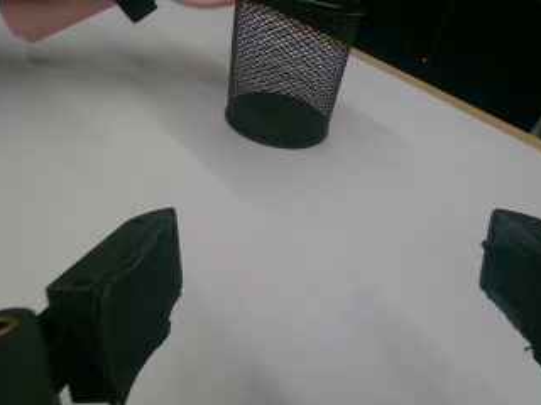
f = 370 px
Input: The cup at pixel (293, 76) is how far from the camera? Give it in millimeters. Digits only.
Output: 236
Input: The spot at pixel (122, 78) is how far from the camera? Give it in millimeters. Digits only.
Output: 315
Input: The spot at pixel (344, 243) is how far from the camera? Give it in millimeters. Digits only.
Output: 199
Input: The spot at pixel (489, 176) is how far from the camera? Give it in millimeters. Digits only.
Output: 286
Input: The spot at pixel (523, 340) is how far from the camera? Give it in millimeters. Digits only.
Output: 164
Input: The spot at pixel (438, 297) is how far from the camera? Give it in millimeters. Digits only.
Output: 178
